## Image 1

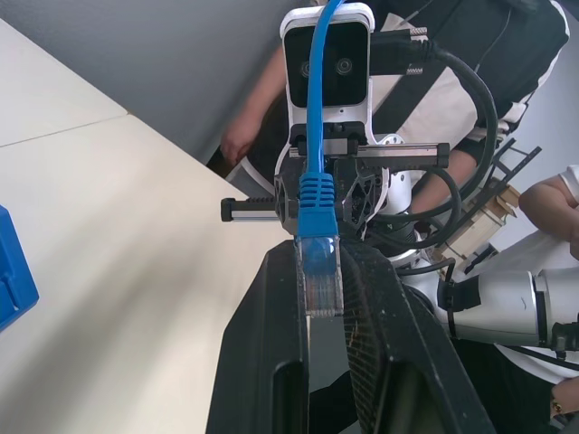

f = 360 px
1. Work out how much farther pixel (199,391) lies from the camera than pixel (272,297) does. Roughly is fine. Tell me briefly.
From the viewpoint, pixel (199,391) is farther than pixel (272,297) by approximately 23 centimetres.
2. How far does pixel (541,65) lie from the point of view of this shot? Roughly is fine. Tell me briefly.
The distance between the lens and pixel (541,65) is 76 centimetres.
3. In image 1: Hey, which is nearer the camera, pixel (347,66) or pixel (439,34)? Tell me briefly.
Of pixel (347,66) and pixel (439,34), the lower depth value goes to pixel (347,66).
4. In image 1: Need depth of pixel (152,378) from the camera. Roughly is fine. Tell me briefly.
The z-distance from the camera to pixel (152,378) is 28 centimetres.
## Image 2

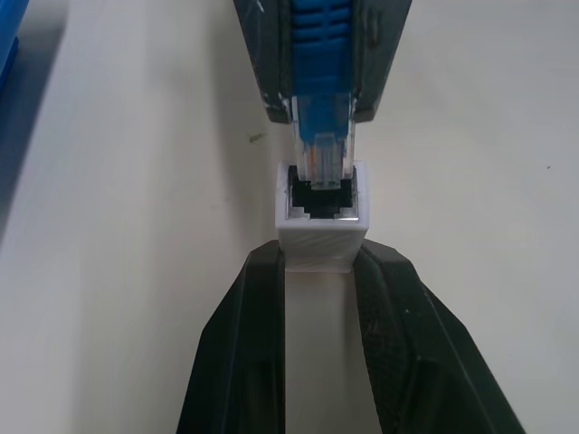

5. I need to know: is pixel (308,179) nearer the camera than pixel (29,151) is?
Yes.
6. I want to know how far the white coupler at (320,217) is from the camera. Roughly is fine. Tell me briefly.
The white coupler at (320,217) appears at a camera distance of 8 centimetres.
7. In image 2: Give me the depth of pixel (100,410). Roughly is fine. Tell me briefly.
Pixel (100,410) is at a depth of 9 centimetres.
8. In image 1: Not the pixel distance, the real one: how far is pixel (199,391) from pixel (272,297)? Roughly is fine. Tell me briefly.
As the crow flies, pixel (199,391) to pixel (272,297) is 27 centimetres.
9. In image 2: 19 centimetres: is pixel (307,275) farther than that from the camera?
No.
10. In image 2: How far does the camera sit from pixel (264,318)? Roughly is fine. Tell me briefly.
Pixel (264,318) lies at roughly 7 centimetres from the camera.
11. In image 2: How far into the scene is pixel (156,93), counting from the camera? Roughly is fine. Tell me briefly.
The distance from the camera to pixel (156,93) is 14 centimetres.
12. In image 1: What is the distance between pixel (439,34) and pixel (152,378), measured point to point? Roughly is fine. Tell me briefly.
Taking depth into account, pixel (439,34) and pixel (152,378) are 81 centimetres apart.
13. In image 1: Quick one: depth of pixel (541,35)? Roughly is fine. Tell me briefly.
From the lens, pixel (541,35) is about 74 centimetres away.
